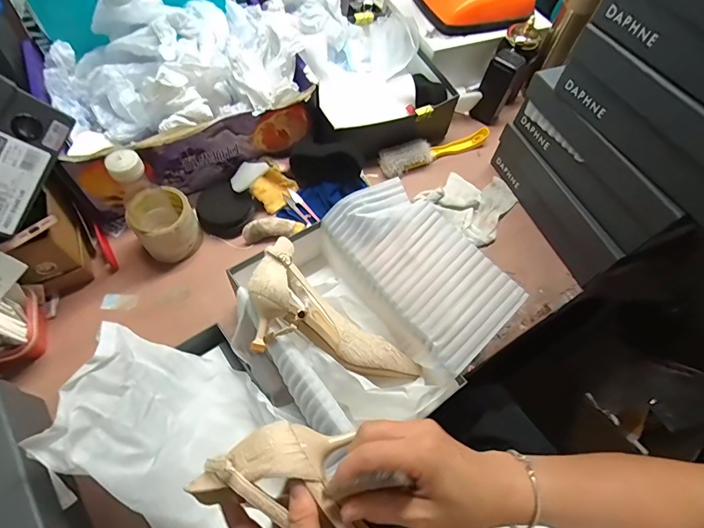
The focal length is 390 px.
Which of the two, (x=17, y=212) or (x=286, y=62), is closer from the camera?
(x=17, y=212)

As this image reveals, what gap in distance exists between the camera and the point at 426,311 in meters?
0.491

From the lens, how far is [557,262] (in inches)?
25.83

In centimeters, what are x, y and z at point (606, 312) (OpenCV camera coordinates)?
(60.3, 11.4, 92.8)

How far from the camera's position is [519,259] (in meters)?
0.651

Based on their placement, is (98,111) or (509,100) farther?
(509,100)

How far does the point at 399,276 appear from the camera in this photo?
1.666 feet

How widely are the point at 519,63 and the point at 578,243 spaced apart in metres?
0.362

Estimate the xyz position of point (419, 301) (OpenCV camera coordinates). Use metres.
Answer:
(0.085, 0.047, 0.496)

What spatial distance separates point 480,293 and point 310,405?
0.815 feet

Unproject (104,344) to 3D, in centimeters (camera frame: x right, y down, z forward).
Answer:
(-26.3, 8.6, 41.7)

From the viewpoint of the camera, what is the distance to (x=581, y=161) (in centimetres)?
57.1

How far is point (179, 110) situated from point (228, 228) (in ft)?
0.616

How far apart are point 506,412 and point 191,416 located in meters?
0.419

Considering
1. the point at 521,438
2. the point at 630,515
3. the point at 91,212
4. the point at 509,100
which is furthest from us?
the point at 509,100

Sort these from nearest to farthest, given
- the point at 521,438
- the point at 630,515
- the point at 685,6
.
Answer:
the point at 630,515
the point at 685,6
the point at 521,438

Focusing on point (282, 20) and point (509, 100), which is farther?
point (509, 100)

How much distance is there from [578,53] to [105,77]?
677 millimetres

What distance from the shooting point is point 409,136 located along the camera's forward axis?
722 millimetres

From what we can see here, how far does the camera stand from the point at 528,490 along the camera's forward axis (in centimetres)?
29.1

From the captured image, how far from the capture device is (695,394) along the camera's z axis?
2.922 feet

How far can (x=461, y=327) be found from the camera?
48.0 cm

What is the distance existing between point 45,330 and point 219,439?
303mm
